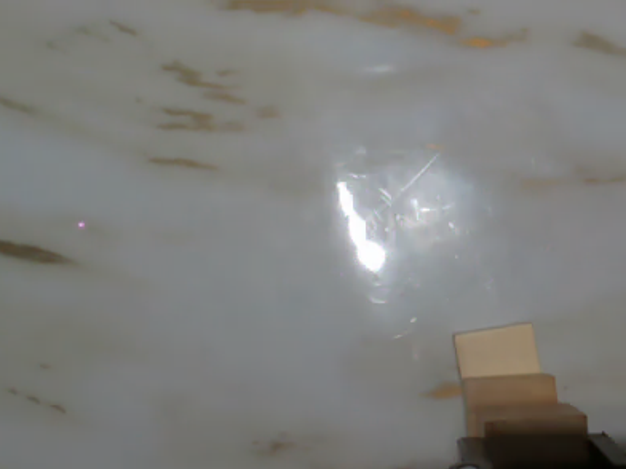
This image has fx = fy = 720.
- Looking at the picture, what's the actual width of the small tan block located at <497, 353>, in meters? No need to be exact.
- A grasp on the small tan block located at <497, 353> requires a jaw opening of about 0.02 meters.
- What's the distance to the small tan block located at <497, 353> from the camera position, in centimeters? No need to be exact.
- The small tan block located at <497, 353> appears at a camera distance of 29 centimeters.
